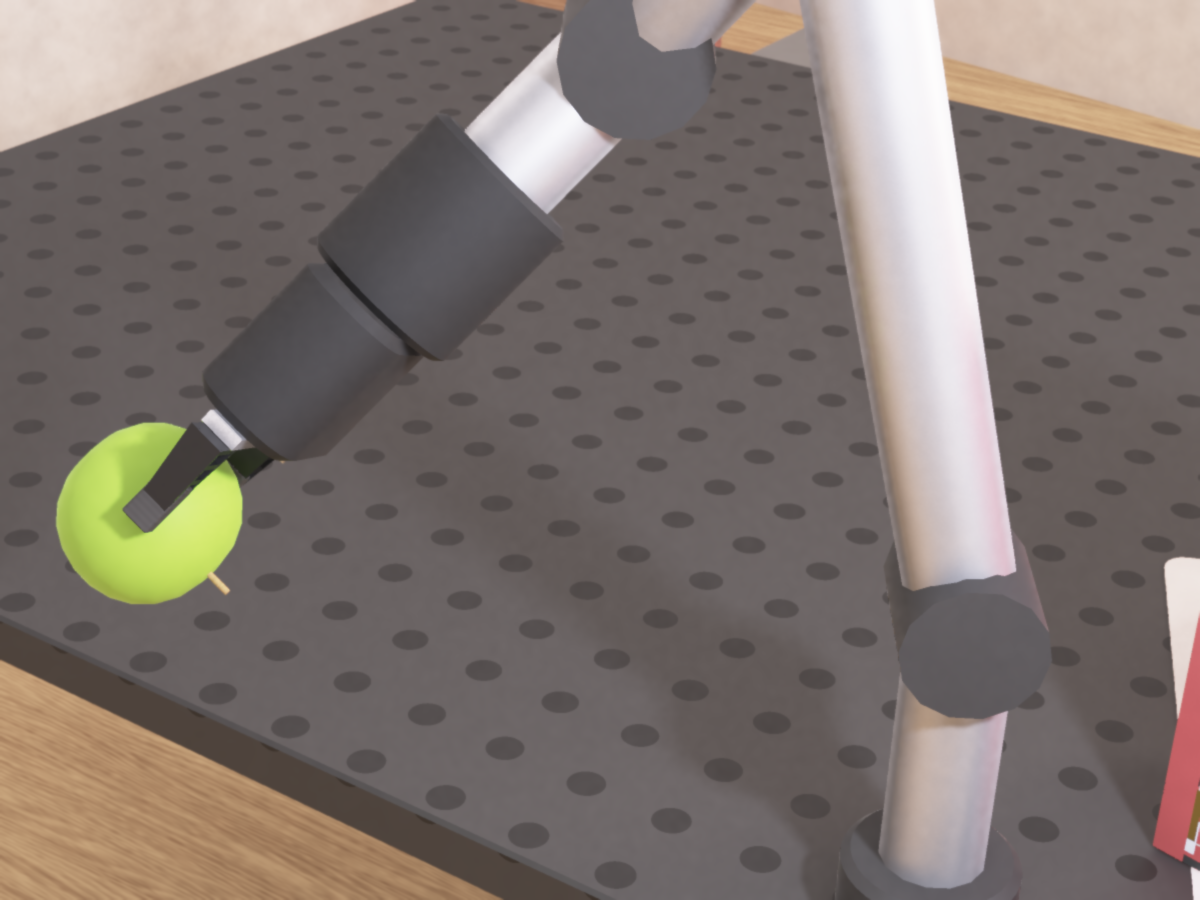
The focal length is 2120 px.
**Question:** What's the depth to the spot at pixel [1015, 723]? Use centimetres.
**Answer:** 102 cm

**Question:** Compared to the spot at pixel [56, 399], how much farther from the lens is the spot at pixel [81, 69]? Use centimetres.
**Answer:** 243 cm

**Question:** i need the depth for the spot at pixel [367, 415]
Use centimetres.
**Answer:** 128 cm

**Question:** Give me the range from the camera to the spot at pixel [239, 310]. Use centimetres.
**Answer:** 141 cm

**Question:** Checking: how far is the spot at pixel [748, 799] from my camera right now? Use centimetres.
**Answer:** 96 cm

